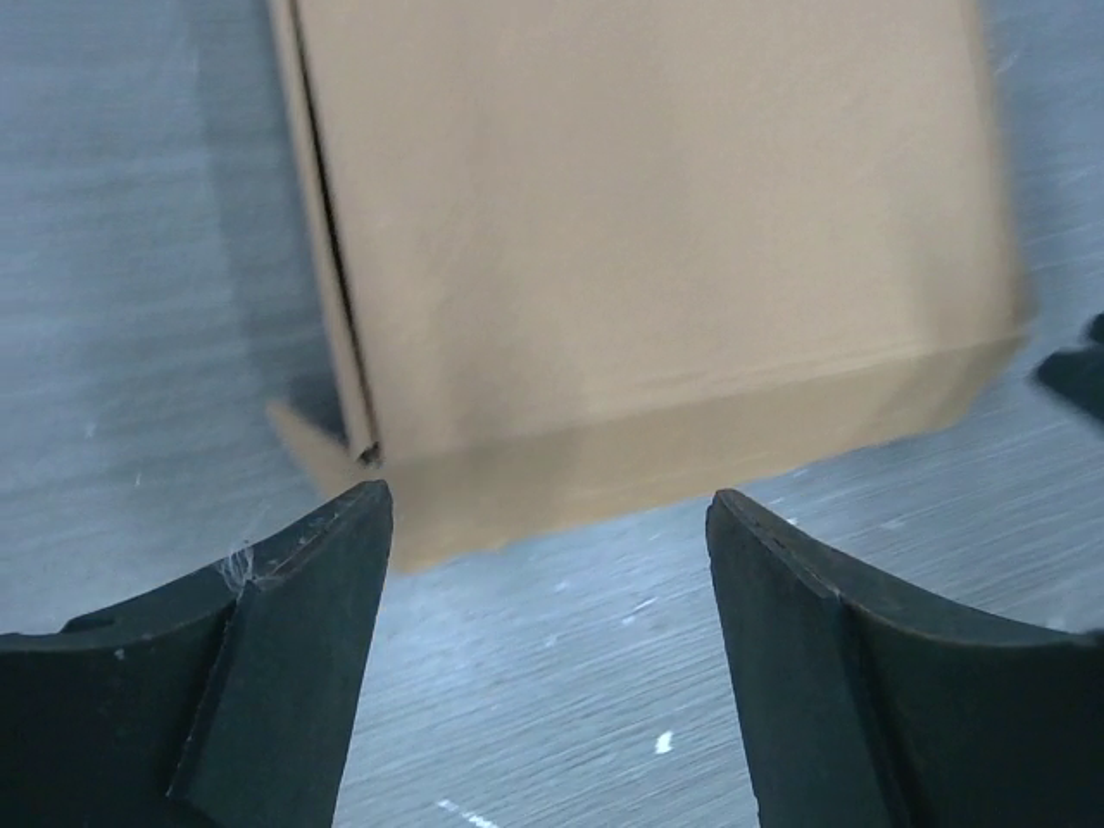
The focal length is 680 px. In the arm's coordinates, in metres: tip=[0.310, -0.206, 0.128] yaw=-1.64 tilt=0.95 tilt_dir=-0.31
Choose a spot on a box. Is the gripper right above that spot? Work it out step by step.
Box: at (652, 250)
Going straight down, the gripper lands at: (480, 476)
Gap right in the image ≈ 0.053 m
Gap up in the image ≈ 0.072 m
Image right, in the arm's axes = (cos(yaw), sin(yaw)) = (cos(-1.64), sin(-1.64)) = (-0.069, -0.998)
Image up, in the arm's axes = (-sin(yaw), cos(yaw)) = (0.998, -0.069)
Move = gap right × image right + gap up × image up = 0.053 × (-0.069, -0.998) + 0.072 × (0.998, -0.069) = (0.068, -0.058) m
Target = tip + move = (0.310, -0.206) + (0.068, -0.058) = (0.378, -0.264) m
Length of the move = √(0.068² + (-0.058)²) = 0.089 m
Lined up (within 0.02 m)? 0.089 ≥ 0.02, so no
